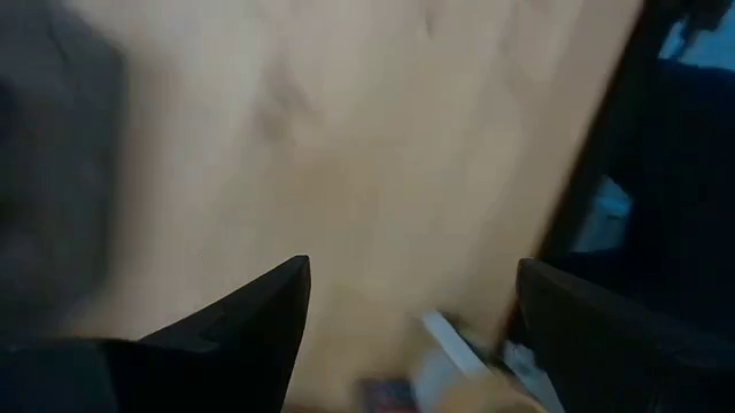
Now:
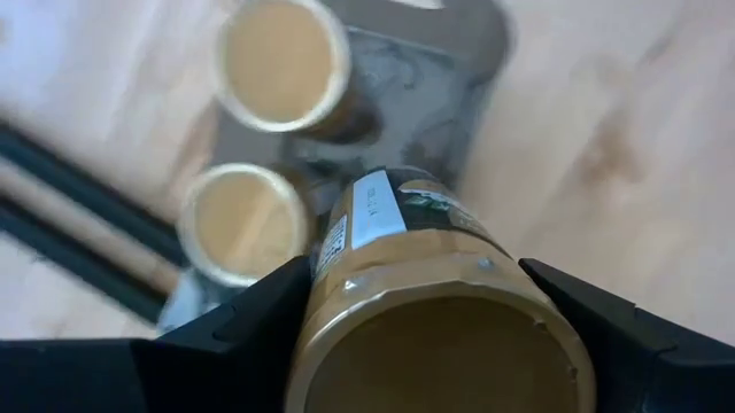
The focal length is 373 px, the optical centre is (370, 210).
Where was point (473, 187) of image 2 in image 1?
[145, 167]
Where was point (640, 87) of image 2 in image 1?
[290, 30]
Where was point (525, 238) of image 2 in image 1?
[220, 210]
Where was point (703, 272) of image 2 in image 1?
[403, 205]
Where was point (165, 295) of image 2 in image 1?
out of view
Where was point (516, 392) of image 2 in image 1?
moved
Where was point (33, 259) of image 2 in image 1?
out of view
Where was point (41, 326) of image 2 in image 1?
out of view
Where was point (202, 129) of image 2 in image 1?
out of view
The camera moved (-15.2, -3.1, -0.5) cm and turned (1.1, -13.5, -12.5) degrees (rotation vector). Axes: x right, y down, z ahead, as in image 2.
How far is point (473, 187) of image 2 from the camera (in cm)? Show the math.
Same point in image 1: (145, 167)
Lens distortion: small
Corrected for the turn = (145, 167) rotated by (-1.1, 13.5, 12.5) degrees = (263, 144)
Parallax in x = 263 - 473 = -210 px
Pixels from centre = 263 - 370 = -107 px
Depth = (focal length * move right - pixels from centre * move ahead) / parallax = (373 * (-15.2) - (-107) * (-0.5)) / (-210) = (-5669.6 - 53.5) / (-210) = -5723.1 / (-210) = 27.3 cm
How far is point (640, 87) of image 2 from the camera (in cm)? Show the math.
Same point in image 1: (290, 30)
Lens distortion: small
Corrected for the turn = (290, 30) rotated by (-1.1, 13.5, 12.5) degrees = (418, 37)
Parallax in x = 418 - 640 = -222 px
Pixels from centre = 418 - 370 = 48 px
Depth = (focal length * move right - pixels from centre * move ahead) / parallax = (373 * (-15.2) - 48 * (-0.5)) / (-222) = (-5669.6 - (-24)) / (-222) = -5645.6 / (-222) = 25.4 cm
